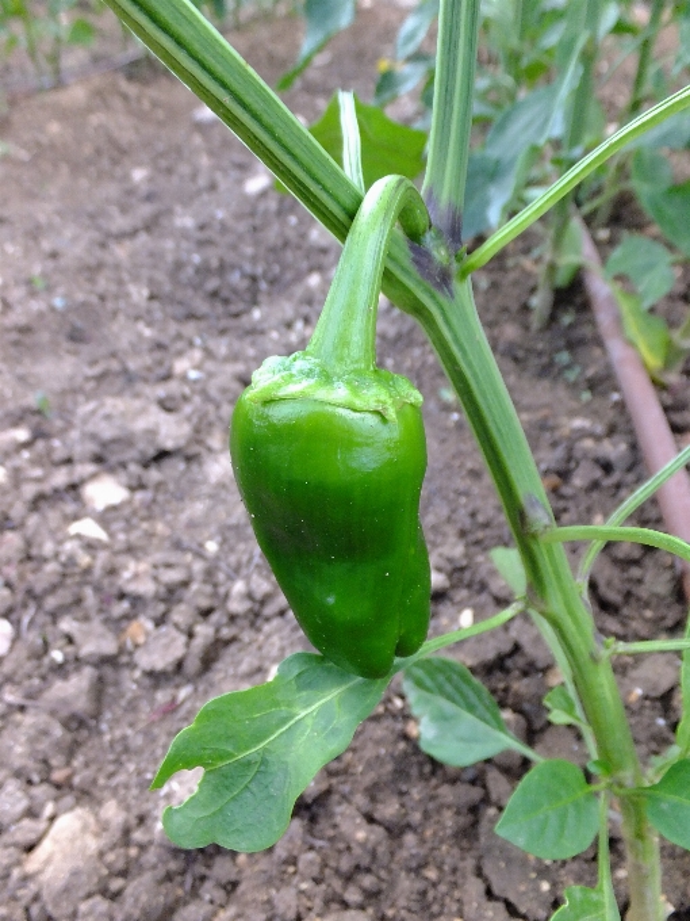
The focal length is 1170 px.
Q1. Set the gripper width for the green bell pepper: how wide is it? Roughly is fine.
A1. ~41 millimeters

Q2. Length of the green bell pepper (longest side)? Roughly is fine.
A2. ~101 millimeters

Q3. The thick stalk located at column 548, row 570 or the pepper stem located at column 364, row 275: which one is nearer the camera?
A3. the pepper stem

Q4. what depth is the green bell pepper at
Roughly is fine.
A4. ~246 millimeters

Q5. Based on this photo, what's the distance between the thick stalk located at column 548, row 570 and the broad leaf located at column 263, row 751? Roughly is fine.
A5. ~84 millimeters

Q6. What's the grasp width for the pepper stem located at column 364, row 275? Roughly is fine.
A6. ~9 millimeters

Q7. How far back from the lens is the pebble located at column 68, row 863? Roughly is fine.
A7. ~356 millimeters

